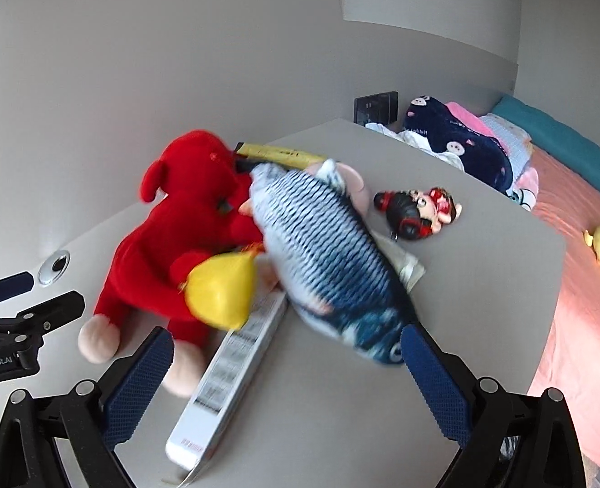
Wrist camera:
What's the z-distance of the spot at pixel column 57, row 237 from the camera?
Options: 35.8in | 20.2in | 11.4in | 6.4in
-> 11.4in
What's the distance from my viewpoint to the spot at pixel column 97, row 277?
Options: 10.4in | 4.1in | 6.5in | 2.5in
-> 10.4in
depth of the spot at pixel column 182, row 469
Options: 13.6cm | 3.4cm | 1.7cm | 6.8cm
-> 13.6cm
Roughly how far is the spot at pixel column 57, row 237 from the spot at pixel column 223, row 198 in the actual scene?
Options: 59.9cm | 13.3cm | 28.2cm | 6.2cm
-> 28.2cm
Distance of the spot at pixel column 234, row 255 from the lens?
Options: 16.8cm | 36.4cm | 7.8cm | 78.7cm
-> 16.8cm
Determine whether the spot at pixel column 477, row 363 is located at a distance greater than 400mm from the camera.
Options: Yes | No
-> No
